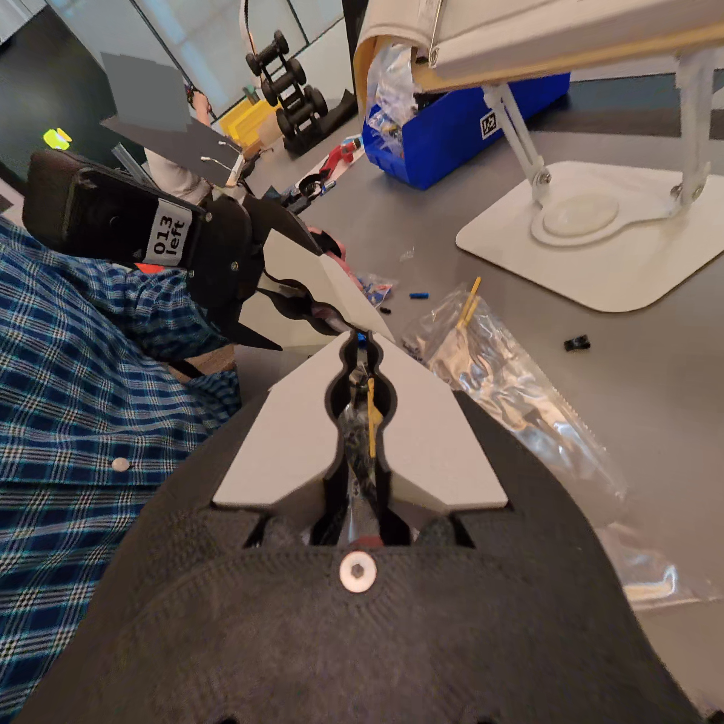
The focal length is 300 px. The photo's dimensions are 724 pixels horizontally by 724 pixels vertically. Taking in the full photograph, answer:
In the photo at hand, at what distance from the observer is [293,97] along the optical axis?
1.070 m

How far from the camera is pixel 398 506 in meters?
0.073

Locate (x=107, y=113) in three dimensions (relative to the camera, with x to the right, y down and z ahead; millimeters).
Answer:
(-2201, -2146, 2625)

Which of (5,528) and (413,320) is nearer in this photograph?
(5,528)

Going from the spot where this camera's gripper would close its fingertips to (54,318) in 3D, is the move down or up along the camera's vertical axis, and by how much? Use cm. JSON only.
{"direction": "up", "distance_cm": 2.1}

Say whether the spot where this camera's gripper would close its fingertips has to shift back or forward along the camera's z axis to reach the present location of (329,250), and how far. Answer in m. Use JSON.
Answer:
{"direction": "forward", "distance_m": 0.074}

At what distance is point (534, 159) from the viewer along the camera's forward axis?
13.09 inches

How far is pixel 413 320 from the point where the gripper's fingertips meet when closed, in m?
0.199

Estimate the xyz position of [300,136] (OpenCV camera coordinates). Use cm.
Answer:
(-22.2, -81.3, 109.5)

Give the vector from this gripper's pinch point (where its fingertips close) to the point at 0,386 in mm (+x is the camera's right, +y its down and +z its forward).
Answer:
(-232, 30, 42)

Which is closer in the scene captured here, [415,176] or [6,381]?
[6,381]

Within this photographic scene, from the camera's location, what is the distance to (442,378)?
9.99 inches

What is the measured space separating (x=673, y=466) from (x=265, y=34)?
18.284 ft

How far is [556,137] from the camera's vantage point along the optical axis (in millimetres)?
420

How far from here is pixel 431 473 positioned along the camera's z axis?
0.070m

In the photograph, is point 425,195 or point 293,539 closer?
point 293,539

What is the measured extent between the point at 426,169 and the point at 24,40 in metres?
3.803

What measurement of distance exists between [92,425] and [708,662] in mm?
387

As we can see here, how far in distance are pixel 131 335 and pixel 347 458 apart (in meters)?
0.294

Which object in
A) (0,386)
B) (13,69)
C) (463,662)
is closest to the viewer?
(463,662)

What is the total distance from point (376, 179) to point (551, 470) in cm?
64.3

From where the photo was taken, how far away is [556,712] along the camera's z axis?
0.121 feet

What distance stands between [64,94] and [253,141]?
7.409 ft

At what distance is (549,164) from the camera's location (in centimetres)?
39.3

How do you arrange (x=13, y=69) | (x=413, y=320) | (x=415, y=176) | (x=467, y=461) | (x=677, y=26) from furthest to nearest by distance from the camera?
(x=13, y=69), (x=415, y=176), (x=413, y=320), (x=677, y=26), (x=467, y=461)

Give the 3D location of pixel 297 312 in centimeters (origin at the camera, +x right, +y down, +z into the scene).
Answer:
(-4.2, -3.3, 19.8)

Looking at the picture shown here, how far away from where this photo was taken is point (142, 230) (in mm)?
172
